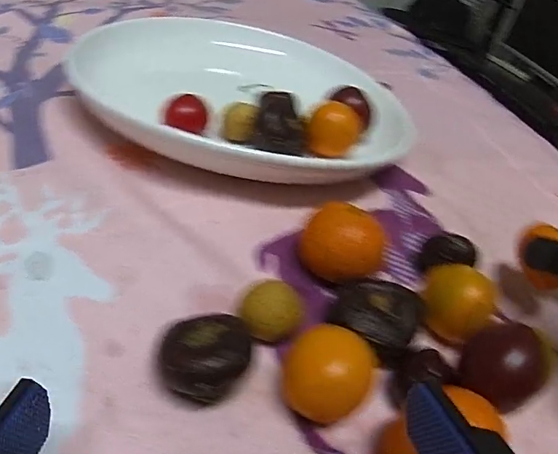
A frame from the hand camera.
The point at [223, 310] to the point at [227, 91], how far, in centimeters? Roughly is fine. Answer: 21
Which one is closer up, the point at [126, 106] or the point at [227, 91]? Answer: point at [126, 106]
Is the point at [223, 310] set back farther from the camera than the point at [298, 419]? (yes/no) Answer: yes
Please give distance of the point at [319, 334] from the point at [298, 419]. I need it in centimeters. Roughly is fine. Answer: 3
depth of the point at [319, 334]
I need it in centimeters. Roughly is fine. Answer: 16
does the camera sit more than 30 cm from the point at [484, 314]
(yes/no) Answer: no
Please tell me the depth of the point at [481, 17] as seen from the camera. I need it in centimeters. Roughly is fine. Answer: 140
